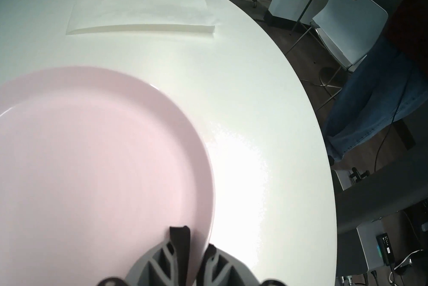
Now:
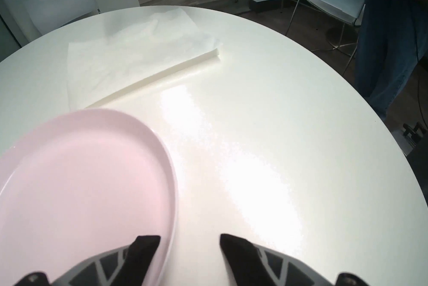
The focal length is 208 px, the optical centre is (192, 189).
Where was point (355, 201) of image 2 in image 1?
[273, 168]
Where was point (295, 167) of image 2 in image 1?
[238, 131]
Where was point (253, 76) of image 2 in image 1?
[235, 59]
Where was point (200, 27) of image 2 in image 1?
[209, 6]
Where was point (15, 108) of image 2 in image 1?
[19, 12]
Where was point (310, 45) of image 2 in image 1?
[302, 74]
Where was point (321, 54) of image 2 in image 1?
[307, 86]
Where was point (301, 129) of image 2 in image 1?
[254, 108]
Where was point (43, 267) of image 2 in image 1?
[0, 140]
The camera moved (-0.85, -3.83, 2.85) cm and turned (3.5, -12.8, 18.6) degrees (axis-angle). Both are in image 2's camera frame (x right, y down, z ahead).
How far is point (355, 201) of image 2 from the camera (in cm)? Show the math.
Same point in image 1: (273, 168)
Lens distortion: too large to triangulate
Estimated depth ≈ 11.3 cm
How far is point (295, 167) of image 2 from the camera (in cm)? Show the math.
Same point in image 1: (238, 131)
Lens distortion: small
With the camera's turn undone = (238, 131) rotated by (-3.5, 12.8, -18.6) degrees = (267, 121)
Disparity in y = 121 − 167 = -46 px
Pixels from centre = 121 − 189 = -68 px
Depth = (focal length × move down − pixels from centre × move ahead) ÷ disparity = (208 × (-3.83) − (-68) × 2.85) ÷ (-46) = (-796.64 − (-193.8)) ÷ (-46) = -602.84 ÷ (-46) = 13.1 cm
